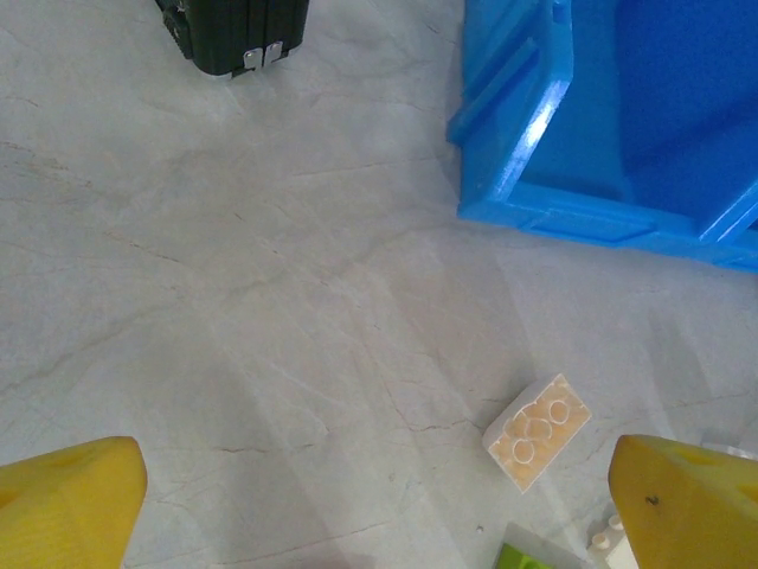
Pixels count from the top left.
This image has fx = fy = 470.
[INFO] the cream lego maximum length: 6 centimetres
